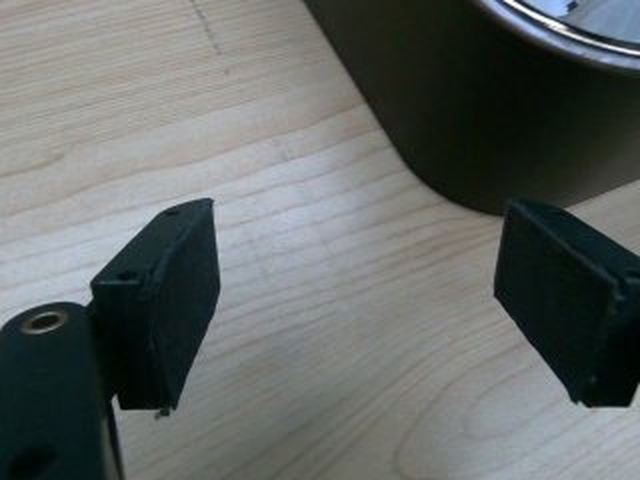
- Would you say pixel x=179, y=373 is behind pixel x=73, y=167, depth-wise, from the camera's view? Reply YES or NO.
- NO
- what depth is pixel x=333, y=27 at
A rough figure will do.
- 17 cm
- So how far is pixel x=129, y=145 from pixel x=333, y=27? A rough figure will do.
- 9 cm
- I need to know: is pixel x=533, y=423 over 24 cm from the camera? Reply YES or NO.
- NO
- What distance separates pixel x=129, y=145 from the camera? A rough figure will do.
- 15 cm
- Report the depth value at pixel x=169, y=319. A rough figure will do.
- 7 cm
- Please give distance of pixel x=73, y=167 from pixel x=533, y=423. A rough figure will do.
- 16 cm
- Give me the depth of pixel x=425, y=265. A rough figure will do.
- 14 cm
